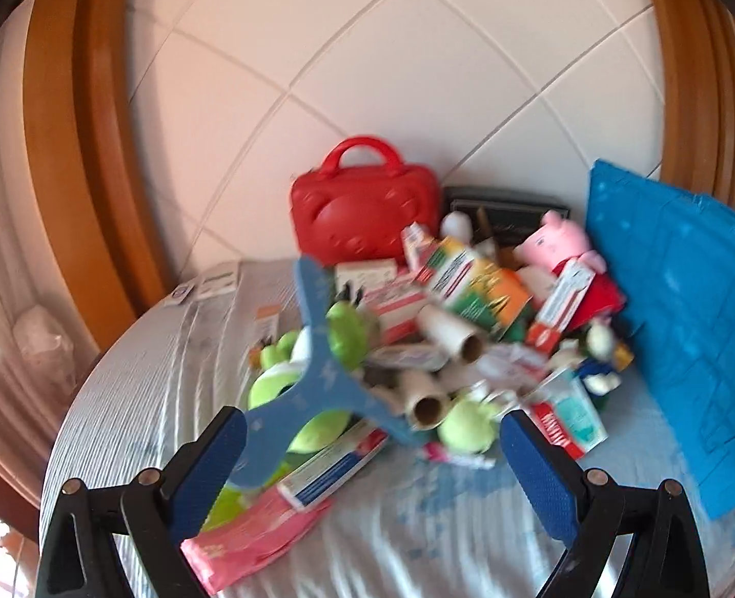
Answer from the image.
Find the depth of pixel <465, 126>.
about 0.622 m
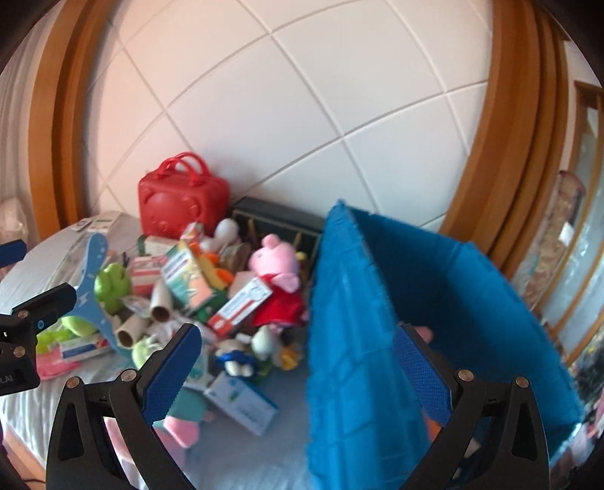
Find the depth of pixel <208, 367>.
about 0.330 m
